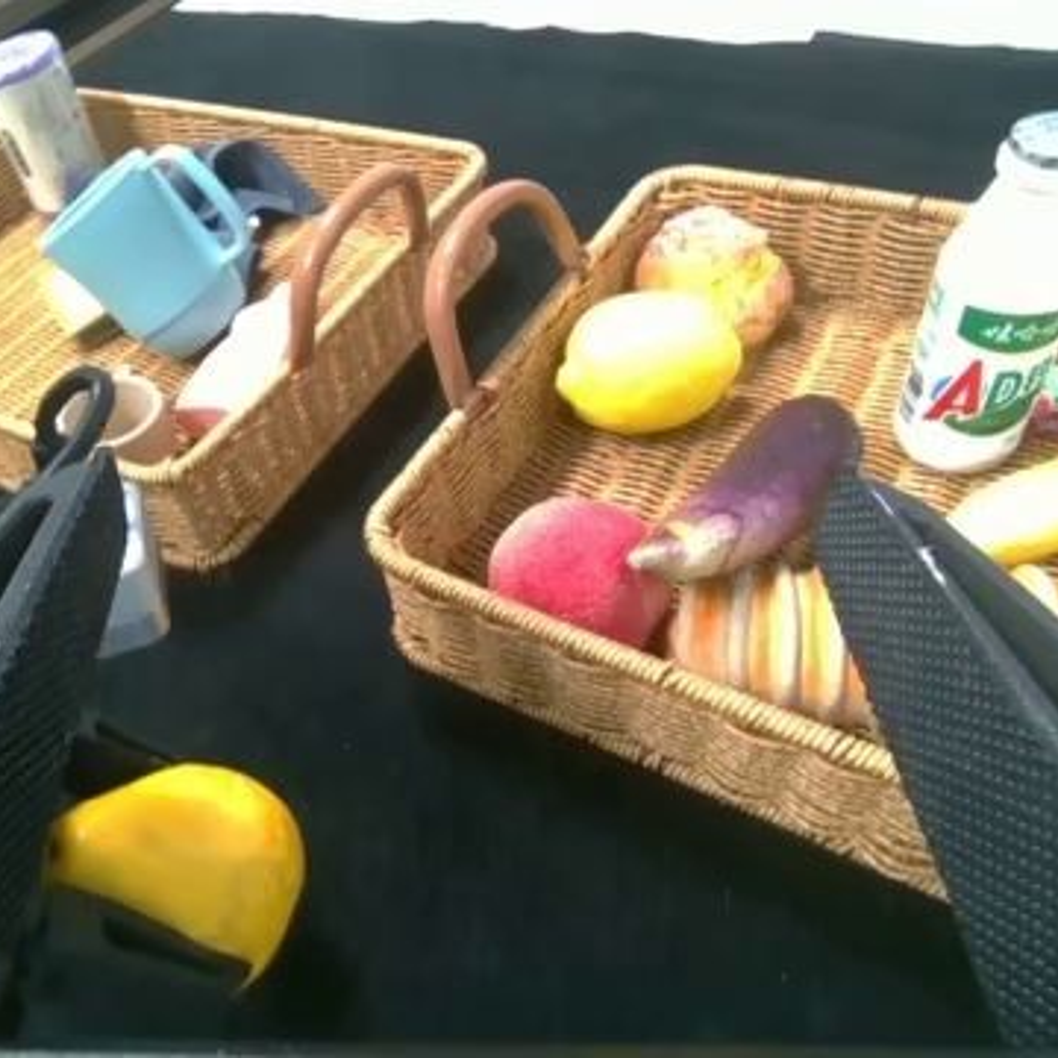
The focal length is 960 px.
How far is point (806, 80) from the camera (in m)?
0.679
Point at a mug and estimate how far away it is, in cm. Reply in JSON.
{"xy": [127, 239], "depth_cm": 53.6}
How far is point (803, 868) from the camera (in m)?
0.329
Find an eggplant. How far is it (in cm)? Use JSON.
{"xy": [753, 509], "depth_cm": 34.2}
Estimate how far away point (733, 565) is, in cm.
33.9
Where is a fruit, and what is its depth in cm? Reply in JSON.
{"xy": [650, 362], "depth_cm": 43.4}
